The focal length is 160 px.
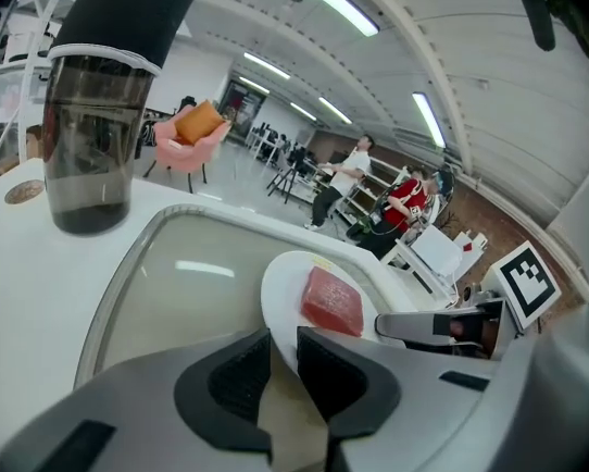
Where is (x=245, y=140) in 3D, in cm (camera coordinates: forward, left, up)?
(504.4, 164.5, 325.1)

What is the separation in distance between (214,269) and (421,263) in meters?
1.391

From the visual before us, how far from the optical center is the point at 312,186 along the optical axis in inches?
139.72

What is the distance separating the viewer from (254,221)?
25.5 cm

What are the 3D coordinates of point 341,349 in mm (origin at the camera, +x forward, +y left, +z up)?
(72, -25, -57)

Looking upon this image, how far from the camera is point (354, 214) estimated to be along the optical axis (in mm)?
4053

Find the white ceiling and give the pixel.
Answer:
[463, 63]

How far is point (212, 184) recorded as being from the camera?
2.050 m

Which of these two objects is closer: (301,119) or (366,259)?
(366,259)

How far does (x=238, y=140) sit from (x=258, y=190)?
3578 mm

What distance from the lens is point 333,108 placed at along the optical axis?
382.4 cm

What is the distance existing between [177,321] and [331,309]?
12.4 cm

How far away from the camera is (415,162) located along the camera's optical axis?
3.273m

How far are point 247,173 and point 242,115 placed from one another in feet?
10.306

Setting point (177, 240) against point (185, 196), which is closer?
point (177, 240)

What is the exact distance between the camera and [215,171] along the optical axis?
97.68 inches

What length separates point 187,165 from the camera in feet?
4.751

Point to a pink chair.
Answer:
[176,151]

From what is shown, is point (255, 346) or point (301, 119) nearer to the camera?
point (255, 346)
